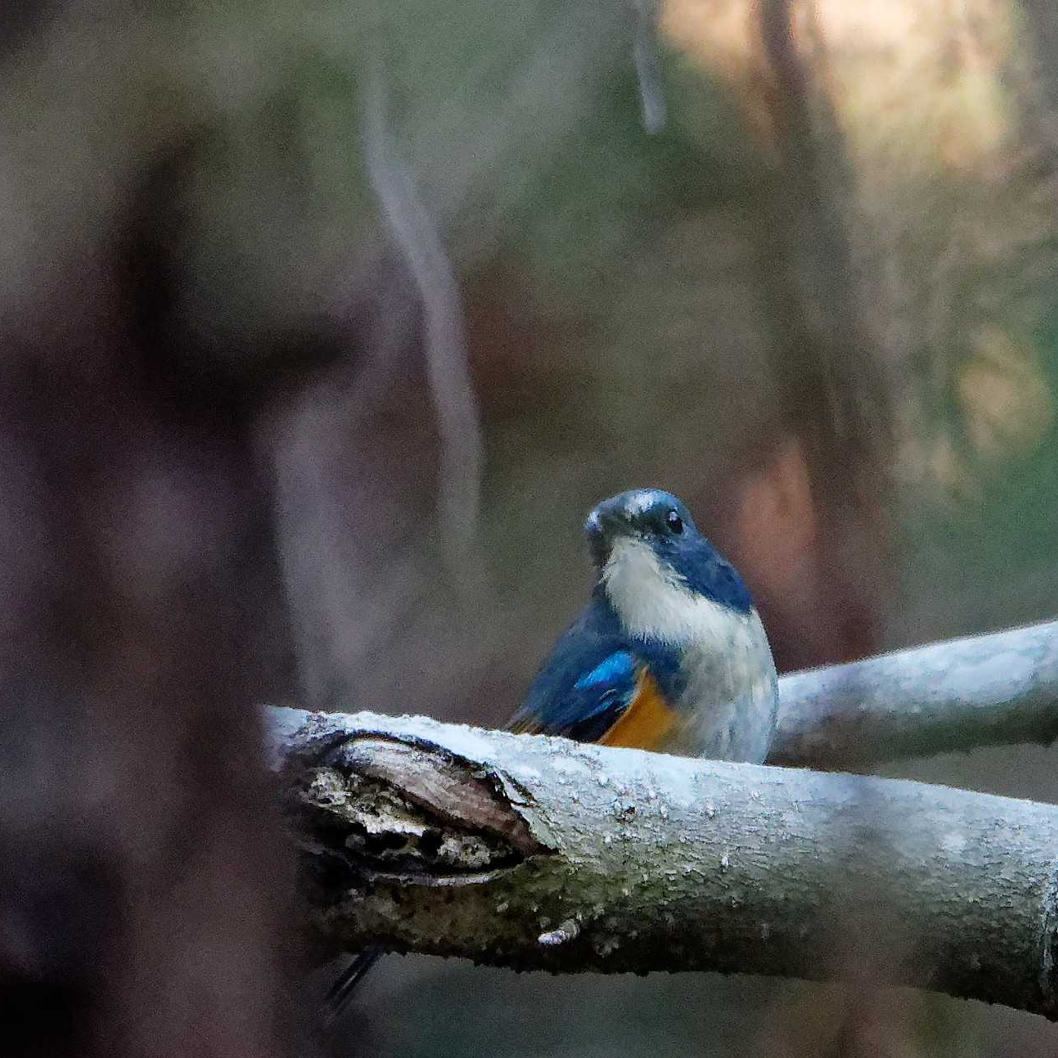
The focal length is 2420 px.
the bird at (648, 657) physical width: 4.8 cm
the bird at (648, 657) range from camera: 50.6 cm
